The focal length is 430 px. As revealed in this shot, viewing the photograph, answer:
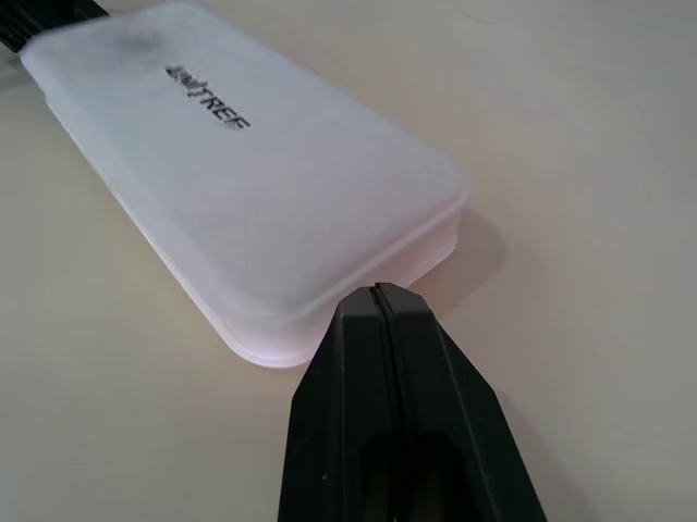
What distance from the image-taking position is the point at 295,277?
97mm

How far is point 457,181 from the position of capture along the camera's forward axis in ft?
0.393

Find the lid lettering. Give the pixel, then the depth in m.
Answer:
(207, 97), 0.143 m

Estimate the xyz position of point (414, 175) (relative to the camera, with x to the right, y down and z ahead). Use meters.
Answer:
(0.020, -0.023, 0.118)

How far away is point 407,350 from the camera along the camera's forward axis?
66 mm

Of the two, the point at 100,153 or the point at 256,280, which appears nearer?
the point at 256,280

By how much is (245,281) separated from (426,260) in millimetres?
51

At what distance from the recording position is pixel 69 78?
0.515 ft

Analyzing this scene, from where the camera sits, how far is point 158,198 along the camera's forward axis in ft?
0.386

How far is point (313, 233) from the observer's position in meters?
0.104

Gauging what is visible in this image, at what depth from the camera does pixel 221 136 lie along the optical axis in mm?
129

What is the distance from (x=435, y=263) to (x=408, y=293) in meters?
0.050

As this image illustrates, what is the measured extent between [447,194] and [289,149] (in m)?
0.047

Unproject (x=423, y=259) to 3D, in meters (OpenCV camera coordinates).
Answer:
(0.022, 0.000, 0.119)

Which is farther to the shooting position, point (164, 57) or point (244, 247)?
point (164, 57)

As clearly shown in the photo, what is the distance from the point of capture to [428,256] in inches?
4.74

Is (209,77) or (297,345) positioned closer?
(297,345)

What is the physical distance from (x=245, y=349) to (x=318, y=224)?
3.7 centimetres
